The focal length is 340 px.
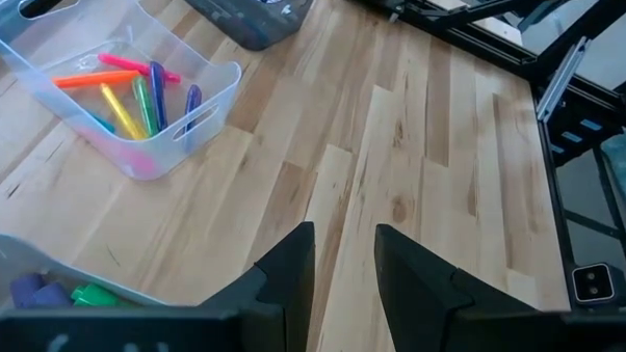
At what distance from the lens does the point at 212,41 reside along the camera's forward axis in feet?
1.504

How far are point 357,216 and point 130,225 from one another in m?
0.232

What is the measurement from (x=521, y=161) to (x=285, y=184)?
0.396 m

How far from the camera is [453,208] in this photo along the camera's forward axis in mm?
438

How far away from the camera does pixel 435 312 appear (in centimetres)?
6.5

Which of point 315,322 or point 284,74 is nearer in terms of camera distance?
point 315,322

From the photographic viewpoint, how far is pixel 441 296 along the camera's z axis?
0.062 metres

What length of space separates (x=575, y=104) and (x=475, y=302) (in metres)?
0.821

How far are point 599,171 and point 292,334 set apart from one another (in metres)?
2.772

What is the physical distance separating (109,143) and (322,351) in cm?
26.2

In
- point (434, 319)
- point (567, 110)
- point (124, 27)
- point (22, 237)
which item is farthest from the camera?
point (567, 110)

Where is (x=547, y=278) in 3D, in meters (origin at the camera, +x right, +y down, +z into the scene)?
(0.306, 0.134, 0.425)

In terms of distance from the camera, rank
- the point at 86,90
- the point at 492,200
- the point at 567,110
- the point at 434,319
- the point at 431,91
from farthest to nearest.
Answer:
the point at 567,110, the point at 431,91, the point at 492,200, the point at 86,90, the point at 434,319

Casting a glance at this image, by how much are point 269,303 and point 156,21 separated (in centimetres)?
48.8

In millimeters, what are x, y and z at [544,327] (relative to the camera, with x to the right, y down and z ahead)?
(27, 18, 38)

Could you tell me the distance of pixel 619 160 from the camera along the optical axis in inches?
84.20

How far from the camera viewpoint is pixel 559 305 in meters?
0.410

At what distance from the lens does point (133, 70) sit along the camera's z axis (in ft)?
1.265

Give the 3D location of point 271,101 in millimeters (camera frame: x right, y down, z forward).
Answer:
(-53, -96, 436)

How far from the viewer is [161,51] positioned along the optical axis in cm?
42.1

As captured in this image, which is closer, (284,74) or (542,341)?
(542,341)

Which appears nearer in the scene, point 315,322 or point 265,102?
point 315,322

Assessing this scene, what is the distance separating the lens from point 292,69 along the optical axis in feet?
1.567
